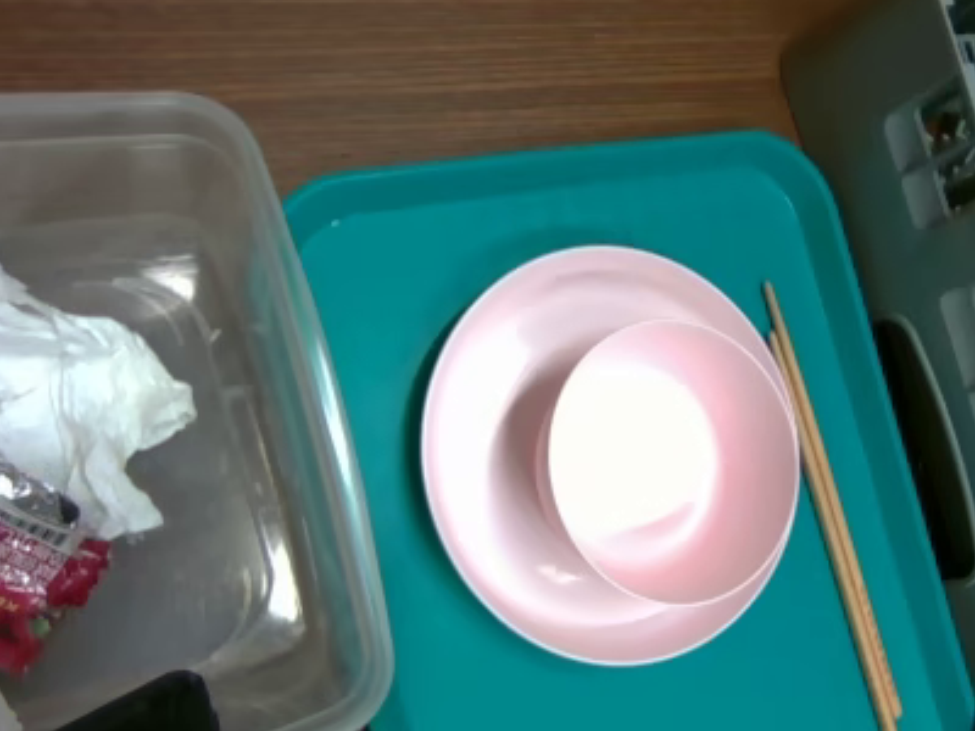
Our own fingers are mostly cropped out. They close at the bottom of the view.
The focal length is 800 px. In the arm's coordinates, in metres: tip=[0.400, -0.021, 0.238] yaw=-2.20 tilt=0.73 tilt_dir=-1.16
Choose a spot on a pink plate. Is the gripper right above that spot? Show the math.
Pink plate: at (586, 291)
Going straight down, the gripper lands at: (382, 623)
Offset right in the image: about 0.098 m
Offset up in the image: about 0.141 m
Image right, in the arm's axes = (cos(yaw), sin(yaw)) = (cos(-2.20), sin(-2.20)) = (-0.589, -0.808)
Image up, in the arm's axes = (-sin(yaw), cos(yaw)) = (0.808, -0.589)
Move = offset right * image right + offset up * image up = 0.098 * (-0.589, -0.808) + 0.141 * (0.808, -0.589) = (0.056, -0.162) m
New position = tip + move = (0.400, -0.021) + (0.056, -0.162) = (0.456, -0.183) m
Distance to move = sqrt(0.056^2 + (-0.162)^2) = 0.171 m
Lined up (within 0.02 m)? 0.171 >= 0.02, so no
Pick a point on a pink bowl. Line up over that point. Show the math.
Pink bowl: at (673, 449)
Going straight down, the gripper lands at: (382, 623)
Offset right in the image: about 0.147 m
Offset up in the image: about 0.071 m
Image right, in the arm's axes = (cos(yaw), sin(yaw)) = (cos(-2.20), sin(-2.20)) = (-0.589, -0.808)
Image up, in the arm's axes = (-sin(yaw), cos(yaw)) = (0.808, -0.589)
Move = offset right * image right + offset up * image up = 0.147 * (-0.589, -0.808) + 0.071 * (0.808, -0.589) = (-0.029, -0.161) m
New position = tip + move = (0.400, -0.021) + (-0.029, -0.161) = (0.371, -0.182) m
Distance to move = sqrt((-0.029)^2 + (-0.161)^2) = 0.164 m
Lined up before the move (within 0.02 m)? 0.164 >= 0.02, so no
